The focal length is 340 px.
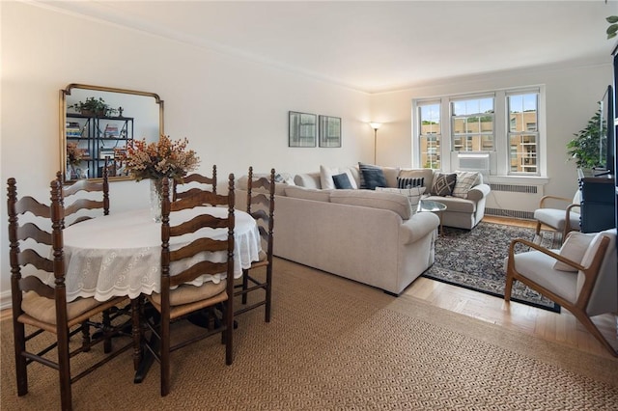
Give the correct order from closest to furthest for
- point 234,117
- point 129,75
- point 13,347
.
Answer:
point 13,347 < point 129,75 < point 234,117

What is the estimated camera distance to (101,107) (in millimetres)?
3164

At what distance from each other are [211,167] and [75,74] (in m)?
1.64

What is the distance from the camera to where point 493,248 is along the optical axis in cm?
410

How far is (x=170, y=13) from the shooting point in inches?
125

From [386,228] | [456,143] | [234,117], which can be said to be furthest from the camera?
[456,143]

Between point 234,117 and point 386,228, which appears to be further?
point 234,117

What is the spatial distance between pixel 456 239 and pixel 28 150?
4659 millimetres

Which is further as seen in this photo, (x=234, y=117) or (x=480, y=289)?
(x=234, y=117)

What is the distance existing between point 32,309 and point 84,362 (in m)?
0.51

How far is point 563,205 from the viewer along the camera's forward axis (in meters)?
5.37

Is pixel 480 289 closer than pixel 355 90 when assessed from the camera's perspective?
Yes

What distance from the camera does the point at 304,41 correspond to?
13.0 ft

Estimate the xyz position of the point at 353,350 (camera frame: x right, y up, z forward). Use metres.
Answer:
(0.27, -0.88, 2.07)

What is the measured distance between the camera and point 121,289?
167 centimetres

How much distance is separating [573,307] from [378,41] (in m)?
3.29

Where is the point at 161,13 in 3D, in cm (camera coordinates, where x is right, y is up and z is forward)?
(-137, 178, 316)

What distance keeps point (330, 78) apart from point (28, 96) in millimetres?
4232

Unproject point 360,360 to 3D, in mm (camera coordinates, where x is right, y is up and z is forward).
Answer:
(299, -897, 1973)

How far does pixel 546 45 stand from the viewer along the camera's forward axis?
4242 mm

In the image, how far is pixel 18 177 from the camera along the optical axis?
2750 millimetres

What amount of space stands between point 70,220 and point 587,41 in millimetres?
5910

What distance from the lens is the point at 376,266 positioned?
115 inches
